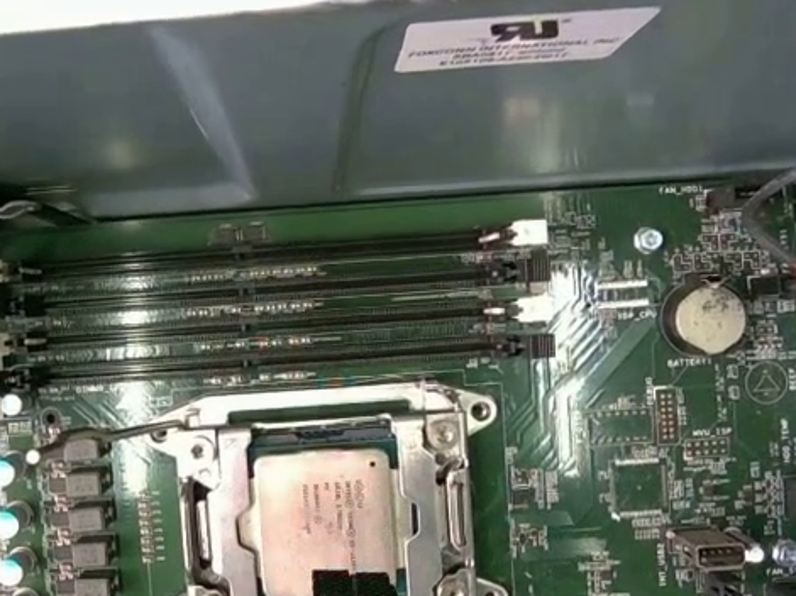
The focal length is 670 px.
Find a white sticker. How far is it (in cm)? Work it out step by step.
Pixel: (566, 36)
Edge pixels: (402, 48), (637, 31)
Size in the image = √((637 − 402)² + (48 − 31)²) = 236 px
True size ≈ 3.0 cm
Distance = focal length × true size / size in the image = 670 × 3.0 / 236 = 8.5 cm
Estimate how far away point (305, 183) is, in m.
0.167
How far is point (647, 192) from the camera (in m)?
0.195
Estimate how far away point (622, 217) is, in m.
0.195
